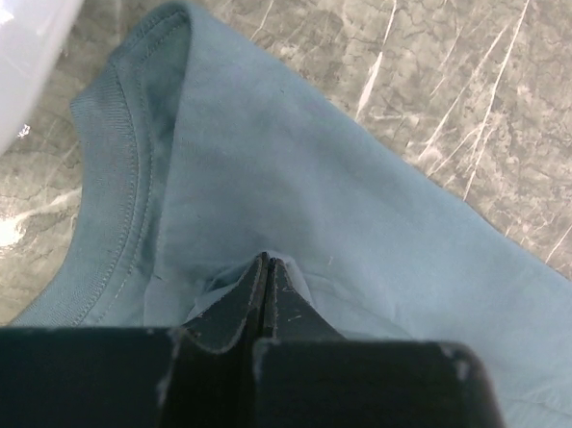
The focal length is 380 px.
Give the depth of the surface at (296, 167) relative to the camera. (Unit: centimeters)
20 centimeters.
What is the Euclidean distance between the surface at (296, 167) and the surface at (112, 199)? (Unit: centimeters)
9 centimeters.
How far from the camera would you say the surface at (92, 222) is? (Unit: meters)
0.16 meters.
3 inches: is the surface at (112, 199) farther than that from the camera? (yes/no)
Yes.
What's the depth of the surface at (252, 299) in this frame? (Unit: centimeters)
10 centimeters.
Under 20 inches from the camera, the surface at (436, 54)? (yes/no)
Yes.
